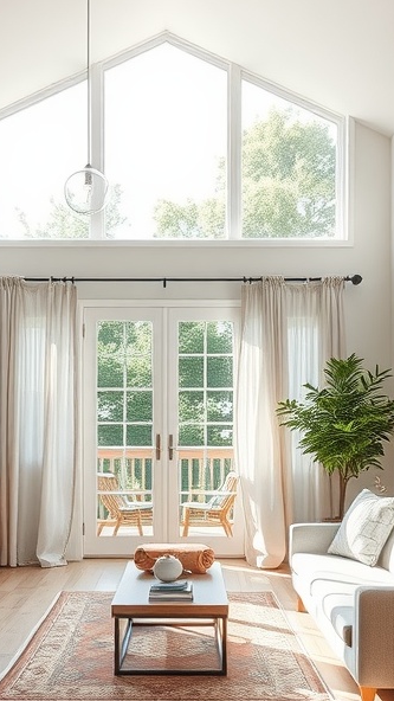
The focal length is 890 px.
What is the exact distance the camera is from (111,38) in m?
7.72

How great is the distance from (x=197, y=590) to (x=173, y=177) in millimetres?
4448

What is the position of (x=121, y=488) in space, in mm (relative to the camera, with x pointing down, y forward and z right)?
(1210, 7721, -663)

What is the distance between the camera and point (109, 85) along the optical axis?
8.12m

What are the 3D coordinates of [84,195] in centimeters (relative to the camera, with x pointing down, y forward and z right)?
(-84, 490, -61)

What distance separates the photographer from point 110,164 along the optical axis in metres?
8.04

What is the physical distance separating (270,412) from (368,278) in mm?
1477

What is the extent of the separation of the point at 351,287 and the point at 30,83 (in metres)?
3.29

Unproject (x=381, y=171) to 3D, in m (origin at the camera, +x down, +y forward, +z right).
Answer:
(-1.54, 7.92, 1.59)

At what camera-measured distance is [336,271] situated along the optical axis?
7.88 metres

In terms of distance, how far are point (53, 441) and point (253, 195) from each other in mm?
2774

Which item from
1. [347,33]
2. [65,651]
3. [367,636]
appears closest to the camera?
[367,636]

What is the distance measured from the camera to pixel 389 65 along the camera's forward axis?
21.9ft

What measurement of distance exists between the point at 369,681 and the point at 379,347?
437 cm

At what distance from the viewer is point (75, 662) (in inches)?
177

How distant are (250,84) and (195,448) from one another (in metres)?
3.26

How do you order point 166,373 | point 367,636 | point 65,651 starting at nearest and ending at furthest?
point 367,636
point 65,651
point 166,373

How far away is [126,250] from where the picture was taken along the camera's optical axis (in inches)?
310

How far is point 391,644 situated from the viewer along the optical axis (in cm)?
376

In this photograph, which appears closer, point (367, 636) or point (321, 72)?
point (367, 636)

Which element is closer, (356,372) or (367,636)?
(367,636)

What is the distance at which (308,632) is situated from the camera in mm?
5237
